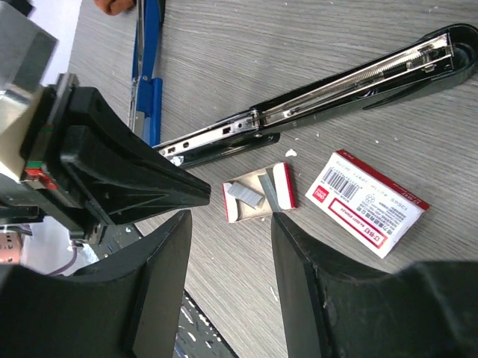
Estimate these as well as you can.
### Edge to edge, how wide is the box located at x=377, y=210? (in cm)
roughly 4.3 centimeters

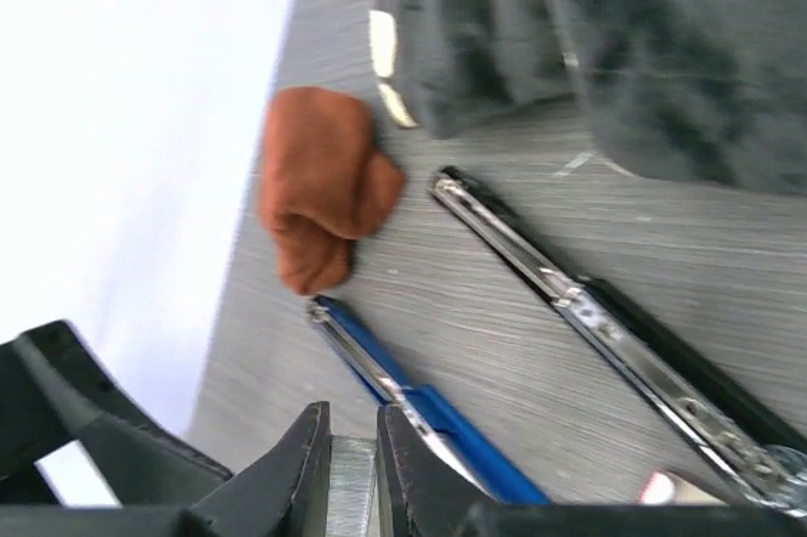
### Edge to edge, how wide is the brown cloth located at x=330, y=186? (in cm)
roughly 10.8 centimeters

